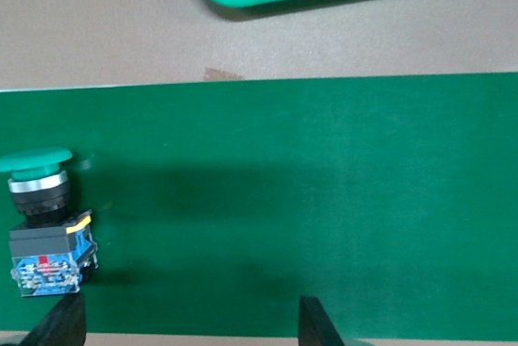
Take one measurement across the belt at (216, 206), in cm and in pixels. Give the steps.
True size ~ 14.5 cm
Edge pixels: (216, 82), (216, 335)
Size in pixels = 335 - 82 = 253 px
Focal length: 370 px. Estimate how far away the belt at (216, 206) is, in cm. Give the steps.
Distance from the camera = focal length * true size / size in pixels = 370 * 14.5 / 253 = 21.2 cm
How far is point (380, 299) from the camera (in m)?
0.20
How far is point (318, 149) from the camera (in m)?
0.20
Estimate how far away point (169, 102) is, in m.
0.20
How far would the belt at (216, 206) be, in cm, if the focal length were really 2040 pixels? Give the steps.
Distance from the camera = focal length * true size / size in pixels = 2040 * 14.5 / 253 = 116.9 cm
